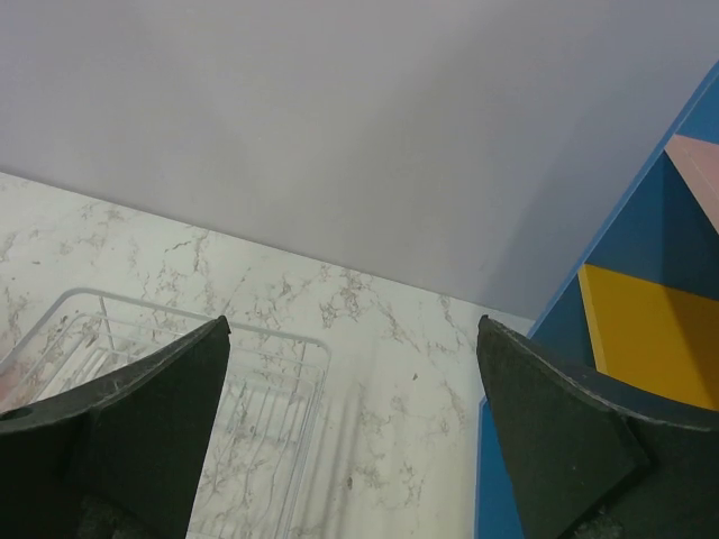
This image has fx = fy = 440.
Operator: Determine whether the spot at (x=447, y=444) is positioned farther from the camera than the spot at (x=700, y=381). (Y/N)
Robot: Y
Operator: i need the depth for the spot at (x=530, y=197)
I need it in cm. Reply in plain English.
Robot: Estimated at 59.3 centimetres.
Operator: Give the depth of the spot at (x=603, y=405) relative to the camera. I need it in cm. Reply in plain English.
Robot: 7.8 centimetres from the camera.
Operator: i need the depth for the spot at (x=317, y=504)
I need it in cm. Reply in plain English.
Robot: About 47.6 centimetres from the camera.
